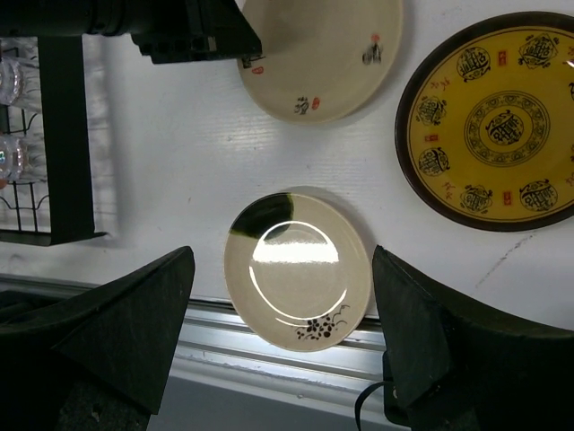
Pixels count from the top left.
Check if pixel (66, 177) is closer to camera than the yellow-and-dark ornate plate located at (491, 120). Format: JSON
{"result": false}
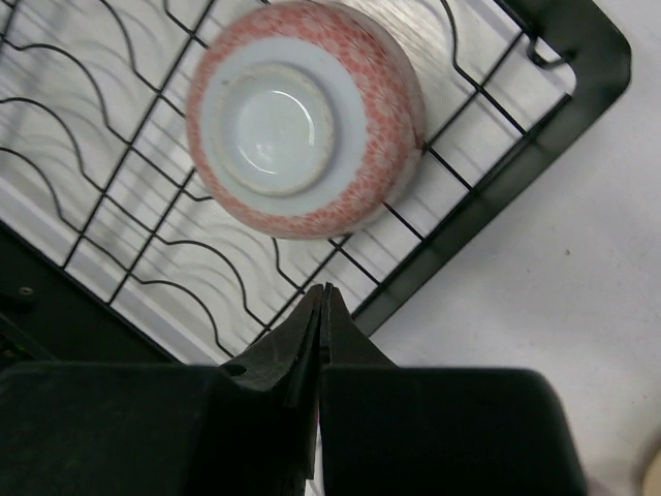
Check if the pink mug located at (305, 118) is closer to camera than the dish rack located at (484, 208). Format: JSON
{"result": true}
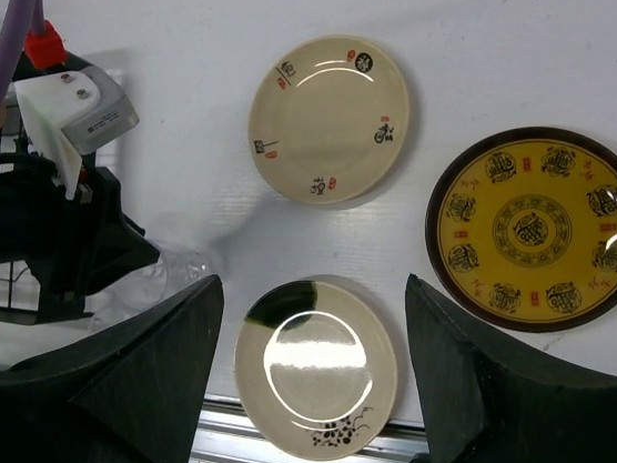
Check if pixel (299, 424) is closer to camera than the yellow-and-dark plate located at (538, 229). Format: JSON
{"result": false}
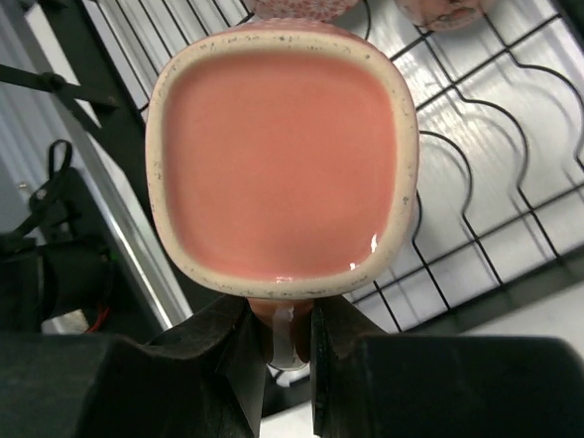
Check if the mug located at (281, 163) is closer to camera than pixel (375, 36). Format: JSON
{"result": true}
